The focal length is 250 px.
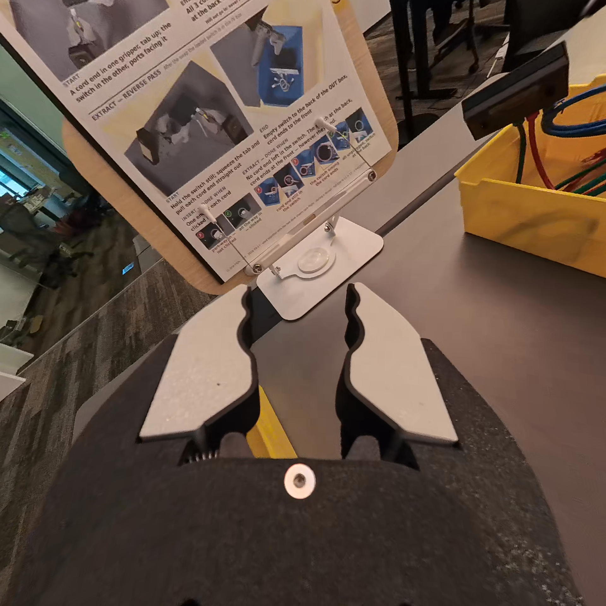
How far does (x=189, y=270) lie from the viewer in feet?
1.021

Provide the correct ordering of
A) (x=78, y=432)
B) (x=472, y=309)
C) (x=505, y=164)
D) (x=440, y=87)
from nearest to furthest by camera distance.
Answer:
(x=472, y=309), (x=505, y=164), (x=78, y=432), (x=440, y=87)

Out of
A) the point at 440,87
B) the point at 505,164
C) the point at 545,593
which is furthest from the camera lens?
the point at 440,87

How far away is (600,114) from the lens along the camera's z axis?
336mm

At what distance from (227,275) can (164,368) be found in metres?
0.255

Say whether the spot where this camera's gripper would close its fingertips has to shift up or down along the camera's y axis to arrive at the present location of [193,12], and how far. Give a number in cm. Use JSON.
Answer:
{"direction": "up", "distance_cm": 27.1}

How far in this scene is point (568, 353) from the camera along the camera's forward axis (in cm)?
25.8

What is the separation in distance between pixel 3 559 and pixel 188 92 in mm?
2337

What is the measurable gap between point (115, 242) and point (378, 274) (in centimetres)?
434.9

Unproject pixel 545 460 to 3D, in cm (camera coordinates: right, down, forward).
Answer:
(21.3, 13.8, 22.3)

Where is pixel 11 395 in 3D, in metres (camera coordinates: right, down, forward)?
(-2.653, 0.840, 2.314)

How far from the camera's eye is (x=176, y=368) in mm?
78

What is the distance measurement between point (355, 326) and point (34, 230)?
15.521 ft

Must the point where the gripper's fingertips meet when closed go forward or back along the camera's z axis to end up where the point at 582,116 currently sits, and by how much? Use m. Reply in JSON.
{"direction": "forward", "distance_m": 0.206}

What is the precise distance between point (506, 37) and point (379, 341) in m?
3.423

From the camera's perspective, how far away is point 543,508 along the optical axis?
50mm

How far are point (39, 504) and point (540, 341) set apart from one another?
7.648 ft

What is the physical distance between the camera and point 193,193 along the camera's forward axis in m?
0.286

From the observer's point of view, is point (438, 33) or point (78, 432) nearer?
point (78, 432)

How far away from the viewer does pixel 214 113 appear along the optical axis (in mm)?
270

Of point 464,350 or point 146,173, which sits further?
point 464,350

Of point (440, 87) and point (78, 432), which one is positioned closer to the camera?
point (78, 432)

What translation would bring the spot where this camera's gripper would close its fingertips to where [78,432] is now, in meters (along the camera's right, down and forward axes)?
(-0.435, 0.259, 0.350)

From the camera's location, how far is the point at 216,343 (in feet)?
0.286

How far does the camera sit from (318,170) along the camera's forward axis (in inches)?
12.58

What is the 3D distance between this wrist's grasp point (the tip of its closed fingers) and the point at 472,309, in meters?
0.280

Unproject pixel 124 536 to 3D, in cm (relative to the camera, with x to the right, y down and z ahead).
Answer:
(-3.0, 3.9, 4.2)
